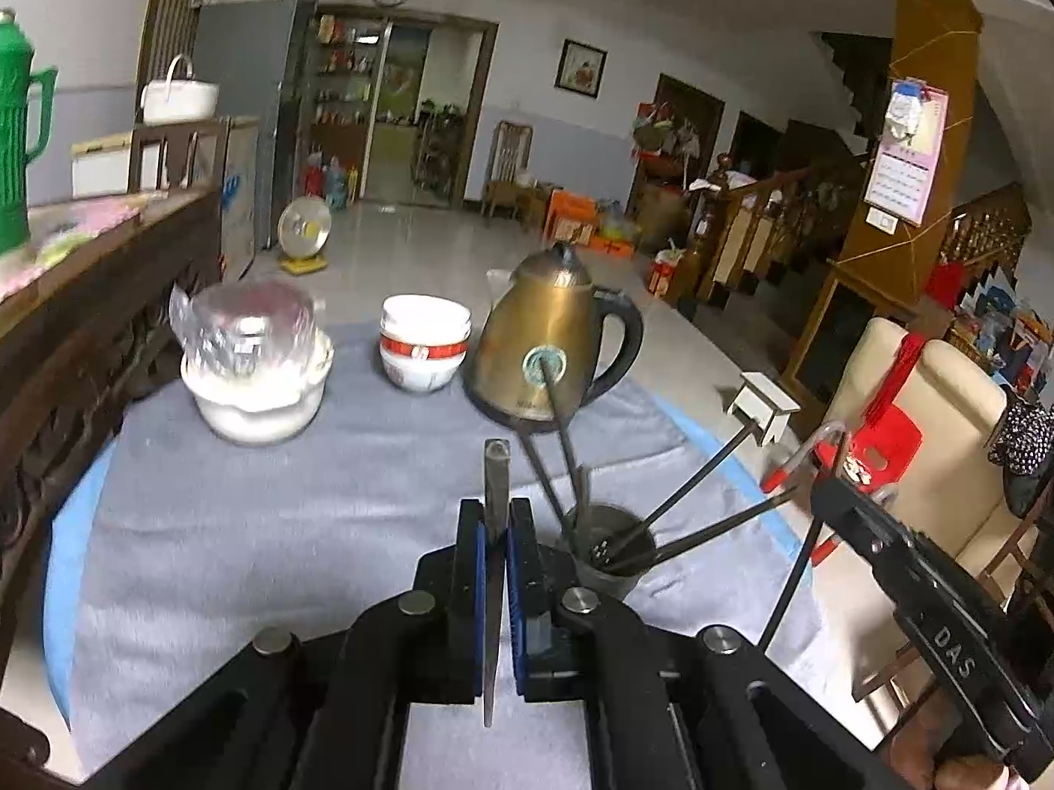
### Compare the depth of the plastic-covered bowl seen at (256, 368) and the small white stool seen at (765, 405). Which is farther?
I'd go with the small white stool.

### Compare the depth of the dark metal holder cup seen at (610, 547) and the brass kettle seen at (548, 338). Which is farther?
I'd go with the brass kettle.

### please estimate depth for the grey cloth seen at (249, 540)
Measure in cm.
37.0 cm, roughly.

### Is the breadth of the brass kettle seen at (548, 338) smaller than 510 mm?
yep

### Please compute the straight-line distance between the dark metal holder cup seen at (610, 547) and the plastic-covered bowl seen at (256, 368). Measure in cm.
Roughly 36.5 cm in a straight line.

